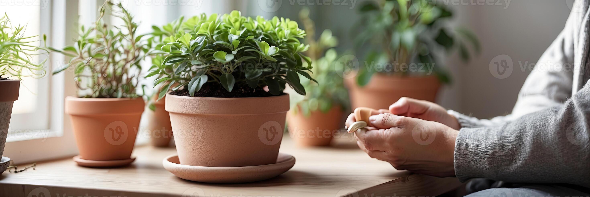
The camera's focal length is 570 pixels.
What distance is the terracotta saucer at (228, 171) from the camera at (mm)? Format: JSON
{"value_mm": 714}
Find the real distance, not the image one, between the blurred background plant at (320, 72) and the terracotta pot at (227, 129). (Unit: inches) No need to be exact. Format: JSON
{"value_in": 19}
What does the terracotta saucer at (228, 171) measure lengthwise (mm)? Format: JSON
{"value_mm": 165}
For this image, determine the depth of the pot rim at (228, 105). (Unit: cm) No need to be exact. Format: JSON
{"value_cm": 71}
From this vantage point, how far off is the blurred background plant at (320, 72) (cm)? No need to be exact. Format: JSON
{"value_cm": 117}
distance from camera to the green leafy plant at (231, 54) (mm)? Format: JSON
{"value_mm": 704}
